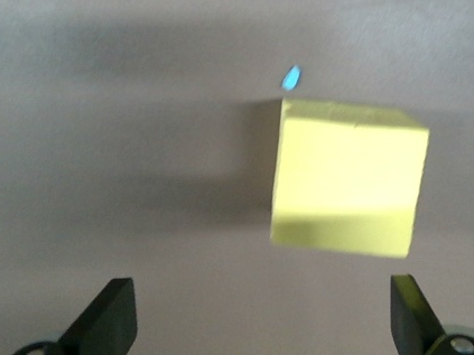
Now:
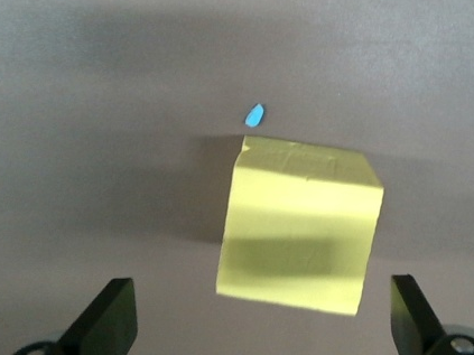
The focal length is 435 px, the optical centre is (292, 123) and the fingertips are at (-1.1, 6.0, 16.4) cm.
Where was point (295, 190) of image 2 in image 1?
[344, 137]
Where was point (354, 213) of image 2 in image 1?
[402, 156]
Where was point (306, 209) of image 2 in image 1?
[356, 155]
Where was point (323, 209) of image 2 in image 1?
[372, 154]
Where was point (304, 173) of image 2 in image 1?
[351, 121]
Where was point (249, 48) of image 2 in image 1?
[281, 13]
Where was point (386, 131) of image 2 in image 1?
[419, 85]
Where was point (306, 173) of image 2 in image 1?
[353, 121]
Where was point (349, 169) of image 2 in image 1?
[390, 120]
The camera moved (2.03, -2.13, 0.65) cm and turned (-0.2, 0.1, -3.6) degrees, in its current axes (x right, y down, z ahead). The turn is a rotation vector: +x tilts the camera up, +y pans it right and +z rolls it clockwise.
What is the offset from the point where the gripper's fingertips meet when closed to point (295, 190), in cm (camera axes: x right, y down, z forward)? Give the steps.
In image 1: (344, 137)
Lens distortion: small
Without the rotation = (344, 137) rotated by (0.2, -0.1, 3.6) degrees = (342, 139)
Parallax in y = 139 - 190 = -51 px
Pixels from centre = 139 - 123 = 16 px
Depth = (focal length · move down - pixels from centre · move ahead) / parallax = (435 · (-2.13) - 16 · 0.65) / (-51) = (-926.55 - 10.4) / (-51) = -936.95 / (-51) = 18.4 cm
Right of the camera = (x - centre x) · depth / focal length = (295 - 292) · 18.4 / 435 = 0.1 cm
Down from the camera = (y - centre y) · depth / focal length = (190 - 123) · 18.4 / 435 = 2.8 cm
Offset = (right, down, depth) - fingertips = (0.1, 2.8, 18.4) - (-1.1, 6.0, 16.4) = (1.2, -3.2, 2.0) cm
Would the fingertips close on that exact spot? no
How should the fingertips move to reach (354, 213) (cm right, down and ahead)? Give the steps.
In image 1: (402, 156)
Lens distortion: small
Without the rotation = (402, 156) rotated by (0.2, -0.1, 3.6) degrees = (399, 161)
Parallax in y = 161 - 213 = -52 px
Pixels from centre = 161 - 123 = 38 px
Depth = (focal length · move down - pixels from centre · move ahead) / parallax = (435 · (-2.13) - 38 · 0.65) / (-52) = (-926.55 - 24.7) / (-52) = -951.25 / (-52) = 18.3 cm
Right of the camera = (x - centre x) · depth / focal length = (354 - 292) · 18.3 / 435 = 2.6 cm
Down from the camera = (y - centre y) · depth / focal length = (213 - 123) · 18.3 / 435 = 3.8 cm
Offset = (right, down, depth) - fingertips = (2.6, 3.8, 18.3) - (-1.1, 6.0, 16.4) = (3.7, -2.2, 1.9) cm
Would the fingertips close on that exact spot? no
